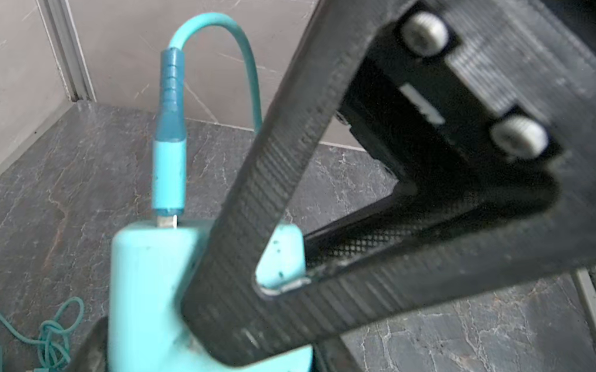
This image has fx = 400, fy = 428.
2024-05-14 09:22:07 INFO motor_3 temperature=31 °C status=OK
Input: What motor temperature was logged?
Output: The logged motor temperature was 31 °C.
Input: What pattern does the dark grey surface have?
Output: It has a stone-like pattern with thin, pale, irregular veins.
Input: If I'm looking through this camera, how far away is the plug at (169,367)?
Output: It's about 0.079 metres away.
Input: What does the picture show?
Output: A black gripper is in front of a turquoise block-shaped device with a matching cable plugged into its top, above a dark grey marbled surface.
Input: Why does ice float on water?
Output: Ice floats because it is less dense than liquid water.
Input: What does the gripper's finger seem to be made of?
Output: Black plastic, probably 3D-printed.
